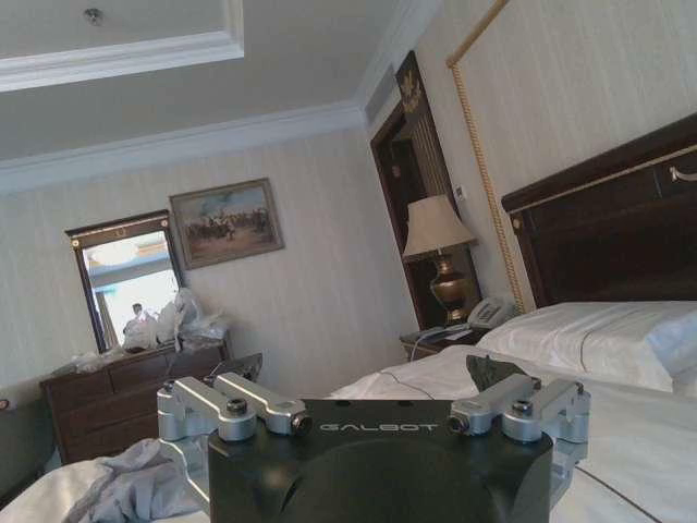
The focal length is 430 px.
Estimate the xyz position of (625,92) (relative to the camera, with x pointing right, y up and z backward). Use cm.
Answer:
(90.9, 55.6, -136.4)

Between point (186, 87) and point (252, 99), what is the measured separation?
54.7cm

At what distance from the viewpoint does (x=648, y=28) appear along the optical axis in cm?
125.1

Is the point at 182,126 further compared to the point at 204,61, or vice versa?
the point at 182,126

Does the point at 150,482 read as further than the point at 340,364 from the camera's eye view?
No

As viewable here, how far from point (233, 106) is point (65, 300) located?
1.933 metres

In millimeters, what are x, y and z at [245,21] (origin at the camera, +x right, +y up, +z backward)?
(-538, 1330, -2317)

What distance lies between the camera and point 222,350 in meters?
2.900

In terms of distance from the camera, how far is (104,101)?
2.701 meters

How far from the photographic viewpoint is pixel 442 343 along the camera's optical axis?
203.6 centimetres

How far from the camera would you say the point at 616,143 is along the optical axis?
1.437 meters

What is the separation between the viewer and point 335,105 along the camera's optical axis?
146.16 inches

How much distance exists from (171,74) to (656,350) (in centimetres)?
278.4

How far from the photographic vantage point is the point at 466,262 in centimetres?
256.4

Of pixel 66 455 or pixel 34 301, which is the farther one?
pixel 34 301

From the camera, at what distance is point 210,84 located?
9.370ft

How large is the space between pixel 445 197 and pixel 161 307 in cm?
224.7

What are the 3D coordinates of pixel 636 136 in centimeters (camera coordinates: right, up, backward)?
(94.3, 41.1, -136.2)

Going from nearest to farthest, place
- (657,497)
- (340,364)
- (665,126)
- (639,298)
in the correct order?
(657,497) → (665,126) → (639,298) → (340,364)

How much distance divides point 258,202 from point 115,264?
1190 mm

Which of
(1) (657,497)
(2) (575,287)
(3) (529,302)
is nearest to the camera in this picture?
(1) (657,497)

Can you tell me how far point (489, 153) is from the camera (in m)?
2.136

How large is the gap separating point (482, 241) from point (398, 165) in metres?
1.484
